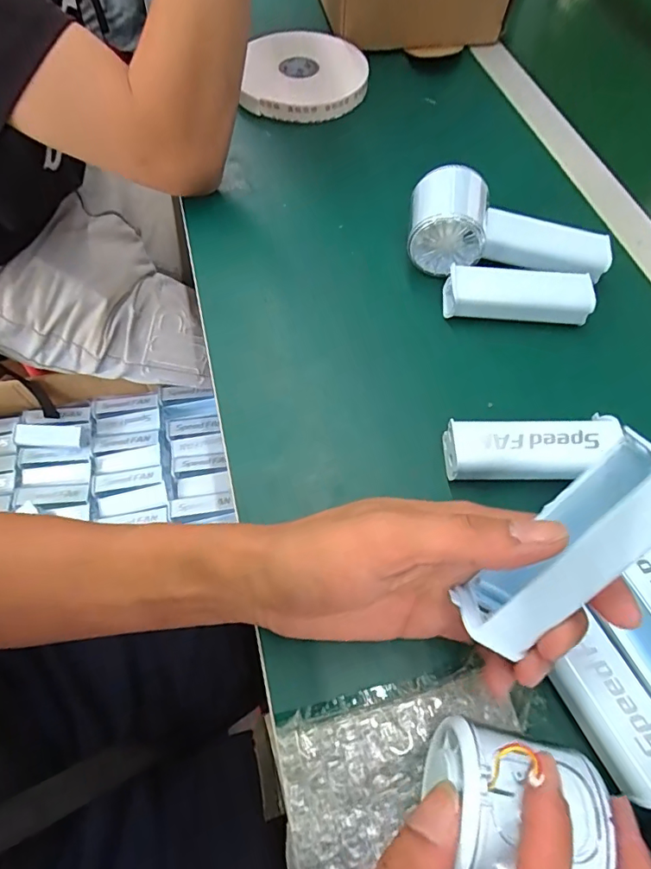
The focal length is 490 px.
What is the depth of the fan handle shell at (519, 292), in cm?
35.6
